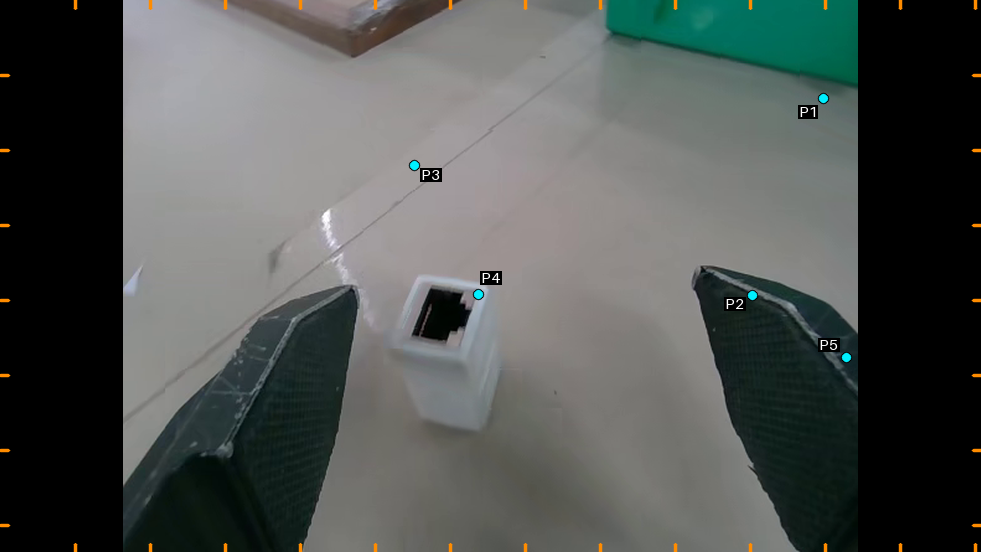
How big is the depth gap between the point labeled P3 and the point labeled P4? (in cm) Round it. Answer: It's 9 centimeters deeper.
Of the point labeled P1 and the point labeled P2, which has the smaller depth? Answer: The point labeled P2 is the nearer one.
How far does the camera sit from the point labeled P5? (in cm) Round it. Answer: Somewhere near 6 centimeters.
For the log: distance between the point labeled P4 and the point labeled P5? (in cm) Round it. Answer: Close to 7 centimeters.
